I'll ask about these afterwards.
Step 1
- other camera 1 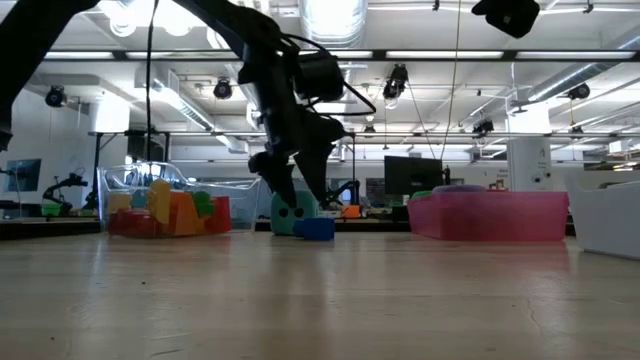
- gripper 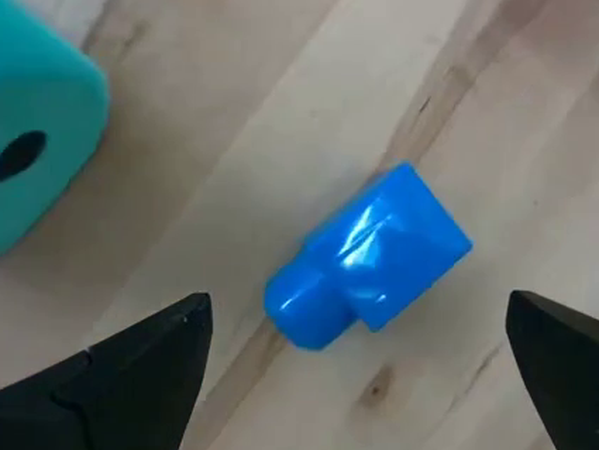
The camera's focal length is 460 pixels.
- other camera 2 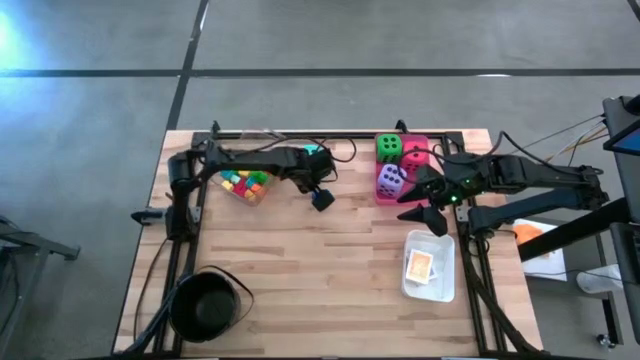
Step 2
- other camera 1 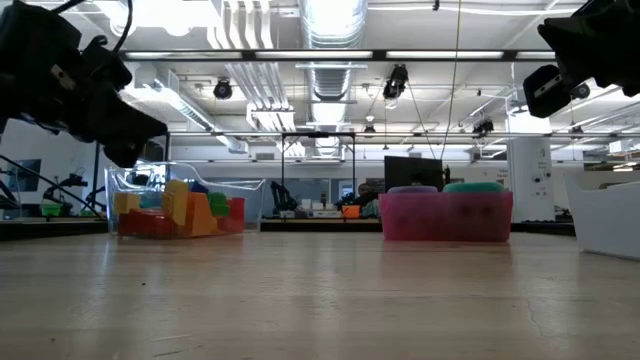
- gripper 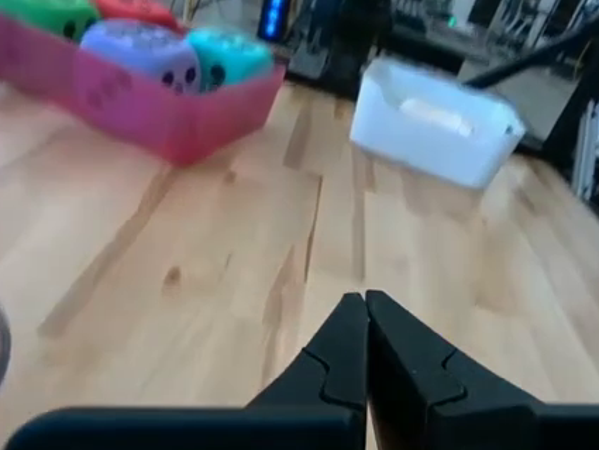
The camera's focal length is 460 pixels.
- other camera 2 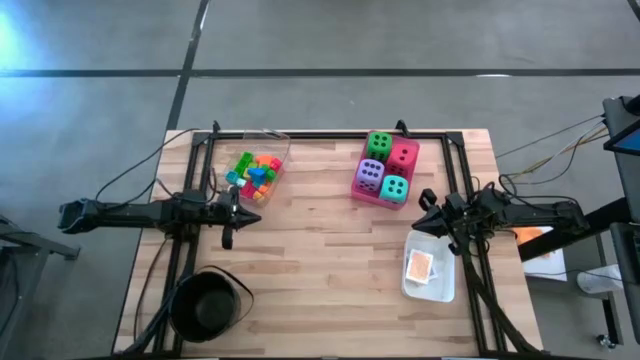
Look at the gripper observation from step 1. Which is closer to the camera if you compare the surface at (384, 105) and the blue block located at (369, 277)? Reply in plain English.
The blue block located at (369, 277), it seems.
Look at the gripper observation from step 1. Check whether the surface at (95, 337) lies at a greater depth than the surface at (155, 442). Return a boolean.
True
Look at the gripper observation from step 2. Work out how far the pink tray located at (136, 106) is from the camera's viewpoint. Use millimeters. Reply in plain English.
The depth is 389 mm.
